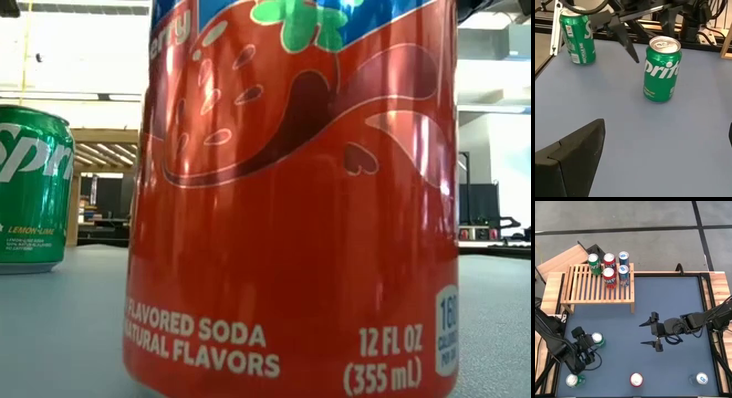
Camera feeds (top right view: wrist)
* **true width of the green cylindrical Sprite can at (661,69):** 63 mm
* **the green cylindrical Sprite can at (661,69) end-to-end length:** 131 mm
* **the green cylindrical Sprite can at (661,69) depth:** 315 mm
